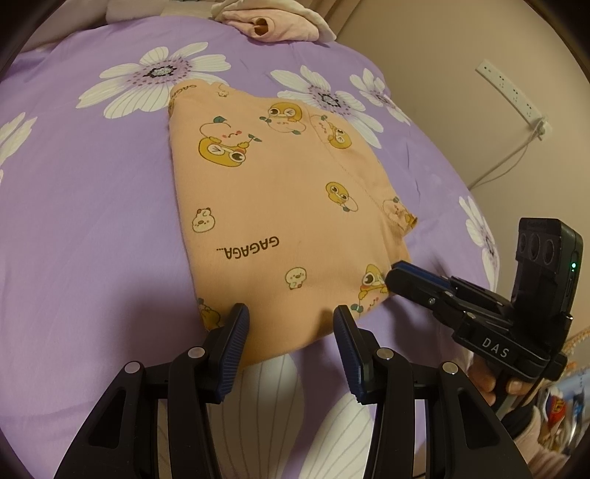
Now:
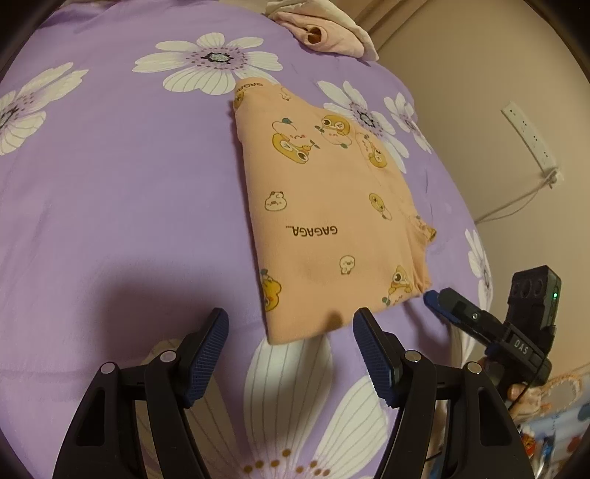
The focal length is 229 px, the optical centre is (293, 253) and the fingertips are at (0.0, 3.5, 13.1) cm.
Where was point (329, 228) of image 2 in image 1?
[268, 240]
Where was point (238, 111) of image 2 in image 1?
[170, 122]
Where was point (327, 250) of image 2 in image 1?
[267, 267]
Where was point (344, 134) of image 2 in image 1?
[296, 120]
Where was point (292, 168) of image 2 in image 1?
[223, 176]
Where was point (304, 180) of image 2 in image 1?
[239, 186]
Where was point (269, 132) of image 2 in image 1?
[195, 139]
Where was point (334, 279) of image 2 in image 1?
[280, 298]
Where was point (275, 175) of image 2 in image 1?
[201, 188]
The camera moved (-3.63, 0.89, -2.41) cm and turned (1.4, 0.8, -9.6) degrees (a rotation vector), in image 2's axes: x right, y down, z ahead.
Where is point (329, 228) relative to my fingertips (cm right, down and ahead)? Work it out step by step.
In image 1: (268, 240)
Lens distortion: small
Without the rotation = (268, 240) rotated by (-1.4, -0.8, 9.6) degrees = (267, 241)
Shift in x = 267 - 329 = -62 px
Pixels from centre = 267 - 293 = -26 px
Depth = (focal length * move right - pixels from centre * move ahead) / shift = (229 * (-3.63) - (-26) * (-2.41)) / (-62) = (-831.27 - 62.66) / (-62) = -893.93 / (-62) = 14.4 cm
Right of the camera = (x - centre x) * depth / focal length = (329 - 293) * 14.4 / 229 = 2.3 cm
Down from the camera = (y - centre y) * depth / focal length = (228 - 253) * 14.4 / 229 = -1.6 cm
From the fingertips = (right, down, depth) - fingertips = (2.3, -1.6, 14.4) - (0.0, 3.5, 13.1) = (2.3, -5.1, 1.3) cm
Would the fingertips close on that exact spot? no
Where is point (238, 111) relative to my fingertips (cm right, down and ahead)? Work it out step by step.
In image 1: (170, 122)
Lens distortion: too large to triangulate
Depth ≈ 17.0 cm
Right of the camera ≈ -4.9 cm
Down from the camera ≈ -12.7 cm
From the fingertips = (right, down, depth) - fingertips = (-4.9, -12.7, 17.0) - (0.0, 3.5, 13.1) = (-4.9, -16.2, 3.9) cm
Would the fingertips close on that exact spot? no
